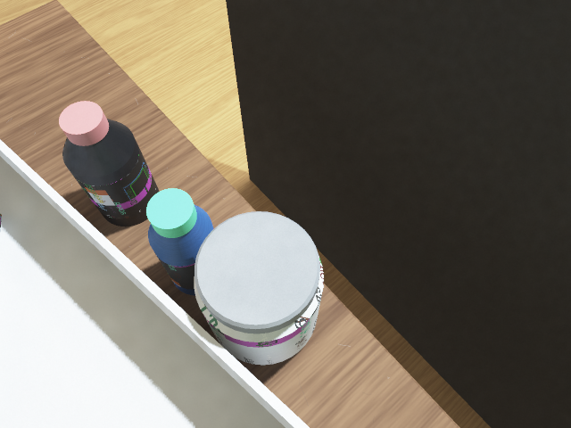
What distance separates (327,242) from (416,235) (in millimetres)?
339

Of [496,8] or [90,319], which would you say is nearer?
[90,319]

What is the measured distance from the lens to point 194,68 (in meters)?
1.411

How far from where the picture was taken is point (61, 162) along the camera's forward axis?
1.452 feet

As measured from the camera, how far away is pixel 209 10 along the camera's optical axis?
1538 millimetres

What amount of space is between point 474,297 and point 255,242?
0.509 metres

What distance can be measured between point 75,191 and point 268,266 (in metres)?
0.239

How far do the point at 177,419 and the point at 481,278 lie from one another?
474mm

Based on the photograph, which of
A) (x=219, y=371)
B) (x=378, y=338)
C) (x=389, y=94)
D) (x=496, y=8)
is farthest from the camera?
(x=378, y=338)

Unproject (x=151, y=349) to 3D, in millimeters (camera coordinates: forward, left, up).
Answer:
(355, 103, -104)

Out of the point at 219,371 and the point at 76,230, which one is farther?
the point at 76,230

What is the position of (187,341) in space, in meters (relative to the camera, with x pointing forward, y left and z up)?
(0.358, 0.076, -0.098)

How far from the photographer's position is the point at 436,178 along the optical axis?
1.941ft

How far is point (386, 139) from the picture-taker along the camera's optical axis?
2.057ft

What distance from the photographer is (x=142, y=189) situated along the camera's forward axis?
1.251 ft

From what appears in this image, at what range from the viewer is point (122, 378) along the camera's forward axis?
34.5 cm

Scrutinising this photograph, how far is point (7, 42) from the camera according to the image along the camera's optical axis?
52.2cm
